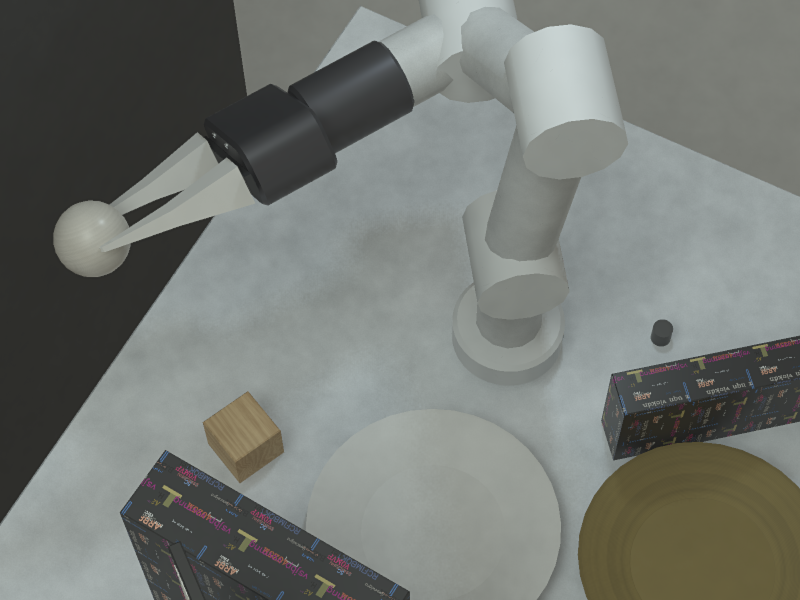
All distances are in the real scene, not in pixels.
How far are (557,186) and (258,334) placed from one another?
1.233 ft

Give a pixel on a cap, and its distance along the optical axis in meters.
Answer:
(661, 333), 1.528 meters

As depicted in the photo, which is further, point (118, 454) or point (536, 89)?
point (118, 454)

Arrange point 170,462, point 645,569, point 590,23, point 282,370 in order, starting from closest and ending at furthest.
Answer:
1. point 170,462
2. point 645,569
3. point 282,370
4. point 590,23

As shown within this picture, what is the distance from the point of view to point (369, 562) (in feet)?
4.741

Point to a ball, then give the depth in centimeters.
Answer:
(88,237), 128.4 centimeters

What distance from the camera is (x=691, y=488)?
1.471 m

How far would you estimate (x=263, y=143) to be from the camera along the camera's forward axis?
1281 millimetres

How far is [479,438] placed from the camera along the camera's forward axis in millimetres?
1485

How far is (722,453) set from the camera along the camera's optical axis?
4.833ft

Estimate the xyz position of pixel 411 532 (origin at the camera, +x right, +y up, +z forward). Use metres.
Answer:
(0.009, -0.192, 1.457)

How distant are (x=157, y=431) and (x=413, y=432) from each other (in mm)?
219

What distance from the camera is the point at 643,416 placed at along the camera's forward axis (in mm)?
1421

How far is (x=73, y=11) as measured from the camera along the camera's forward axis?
1.550 m

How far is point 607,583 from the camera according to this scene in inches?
56.13

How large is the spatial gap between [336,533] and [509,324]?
0.733 ft

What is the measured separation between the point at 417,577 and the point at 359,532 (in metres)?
0.061

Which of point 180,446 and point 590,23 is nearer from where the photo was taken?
point 180,446

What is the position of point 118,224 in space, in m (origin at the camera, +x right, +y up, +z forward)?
(-0.207, 0.055, 1.298)
